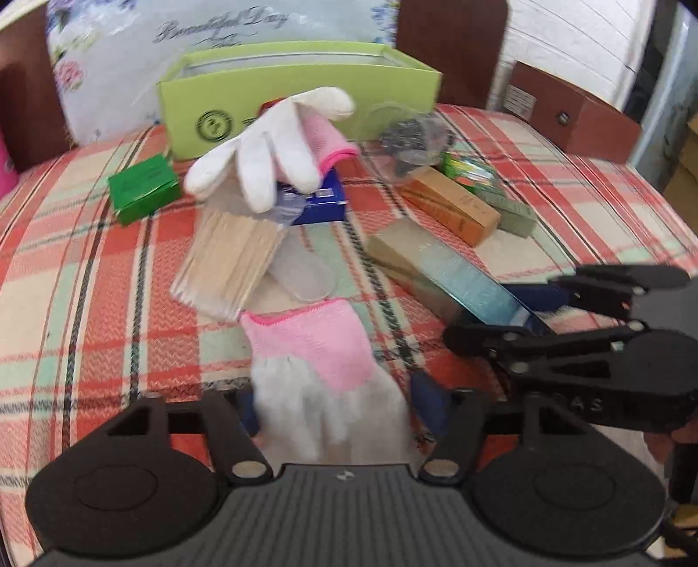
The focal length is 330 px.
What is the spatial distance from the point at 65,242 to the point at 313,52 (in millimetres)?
373

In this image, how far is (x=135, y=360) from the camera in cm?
15.5

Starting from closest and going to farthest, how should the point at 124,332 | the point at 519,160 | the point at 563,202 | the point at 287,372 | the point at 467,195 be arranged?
the point at 287,372 < the point at 124,332 < the point at 467,195 < the point at 563,202 < the point at 519,160

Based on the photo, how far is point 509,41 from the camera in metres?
0.422

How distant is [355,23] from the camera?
0.345m

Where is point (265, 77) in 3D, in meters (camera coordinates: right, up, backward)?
(-0.073, 0.185, -0.243)

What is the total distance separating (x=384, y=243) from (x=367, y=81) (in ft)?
0.608

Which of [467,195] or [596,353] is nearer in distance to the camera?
[596,353]

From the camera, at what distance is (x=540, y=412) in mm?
80

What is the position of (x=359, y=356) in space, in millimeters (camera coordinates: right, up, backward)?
(5, -36, -157)

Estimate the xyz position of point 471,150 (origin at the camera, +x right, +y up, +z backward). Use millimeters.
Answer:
(153, 167, -364)

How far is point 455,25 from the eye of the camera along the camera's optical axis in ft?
1.222

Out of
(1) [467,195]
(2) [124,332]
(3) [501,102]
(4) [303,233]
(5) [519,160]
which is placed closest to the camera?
(2) [124,332]

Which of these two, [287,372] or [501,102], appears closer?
[287,372]

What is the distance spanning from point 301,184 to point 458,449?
18.7cm

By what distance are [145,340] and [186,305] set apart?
0.034 metres

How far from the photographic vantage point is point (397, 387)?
5.87 inches

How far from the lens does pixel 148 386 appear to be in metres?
0.147

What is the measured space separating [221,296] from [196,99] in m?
0.194

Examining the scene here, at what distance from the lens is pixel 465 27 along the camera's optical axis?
0.377 meters

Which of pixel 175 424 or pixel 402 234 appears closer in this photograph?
pixel 175 424

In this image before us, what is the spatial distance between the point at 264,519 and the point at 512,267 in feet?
0.814

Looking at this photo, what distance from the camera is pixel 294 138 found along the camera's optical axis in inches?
8.42
